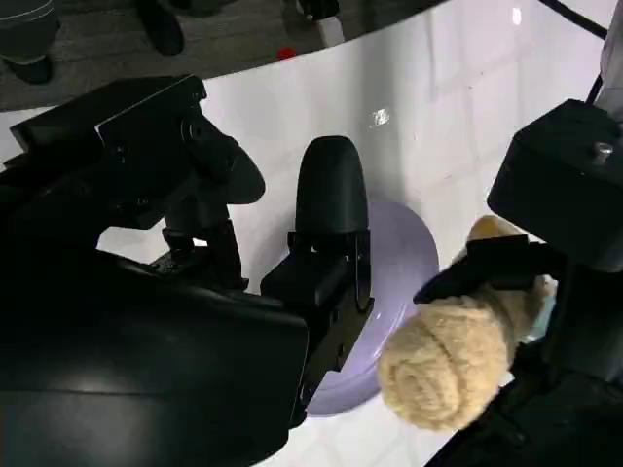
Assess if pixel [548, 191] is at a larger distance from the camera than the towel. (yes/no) no
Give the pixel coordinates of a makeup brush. I can't answer that: there isn't a makeup brush in the photo.
